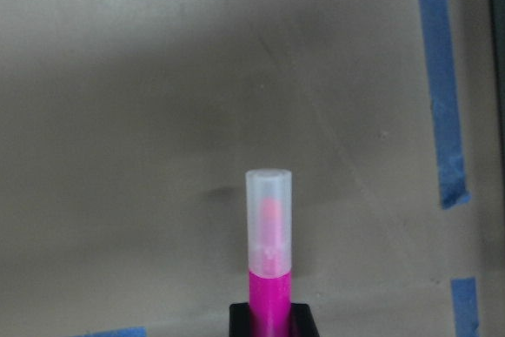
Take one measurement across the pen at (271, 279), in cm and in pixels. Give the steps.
Real size ≈ 1.5 cm
Opposite edges: (249, 279), (290, 279)
Apparent size = 290 − 249 = 41 px
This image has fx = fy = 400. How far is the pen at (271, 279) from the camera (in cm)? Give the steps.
Distance from the camera = focal length × real size / apparent size = 400 × 1.5 / 41 = 14.6 cm
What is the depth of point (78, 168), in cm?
17.0
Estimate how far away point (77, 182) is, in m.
0.17
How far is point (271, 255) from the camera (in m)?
0.14
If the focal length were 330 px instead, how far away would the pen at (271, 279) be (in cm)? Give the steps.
Distance from the camera = focal length × real size / apparent size = 330 × 1.5 / 41 = 12.1 cm
